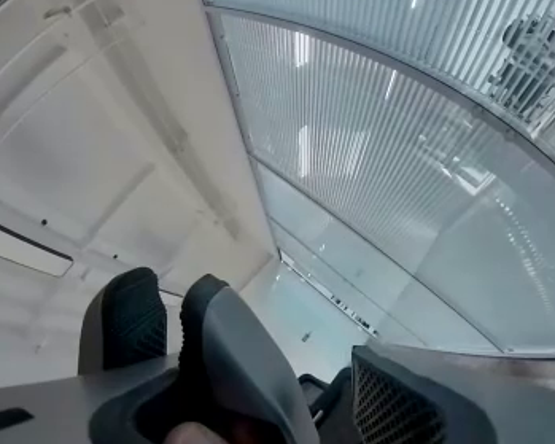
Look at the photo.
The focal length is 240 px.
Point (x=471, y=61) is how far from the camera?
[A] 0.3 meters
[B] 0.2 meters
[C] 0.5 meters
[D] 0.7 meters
[C] 0.5 meters
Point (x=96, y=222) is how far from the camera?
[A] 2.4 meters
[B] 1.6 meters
[A] 2.4 meters
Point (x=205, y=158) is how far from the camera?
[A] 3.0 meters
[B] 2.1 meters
[A] 3.0 meters
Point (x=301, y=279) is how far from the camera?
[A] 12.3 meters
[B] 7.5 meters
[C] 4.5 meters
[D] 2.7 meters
[C] 4.5 meters
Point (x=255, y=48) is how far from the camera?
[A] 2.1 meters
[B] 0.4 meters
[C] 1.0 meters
[C] 1.0 meters
